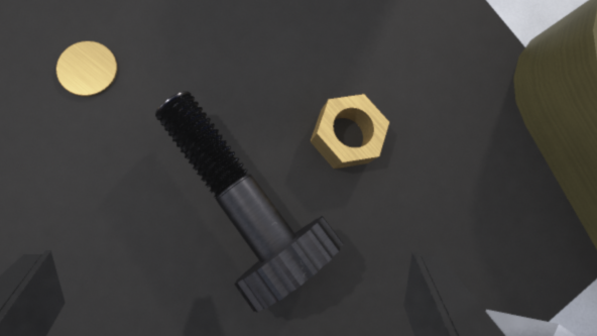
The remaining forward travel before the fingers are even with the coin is 4 inches.
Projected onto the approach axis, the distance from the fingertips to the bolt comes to 2 inches.
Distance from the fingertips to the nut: 4 inches.
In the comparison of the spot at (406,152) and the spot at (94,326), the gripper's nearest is the spot at (94,326).
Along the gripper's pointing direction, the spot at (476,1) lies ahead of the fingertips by 6 inches.
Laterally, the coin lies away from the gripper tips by 3 inches to the left.
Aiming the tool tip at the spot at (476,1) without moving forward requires 4 inches to the right and 2 inches up.
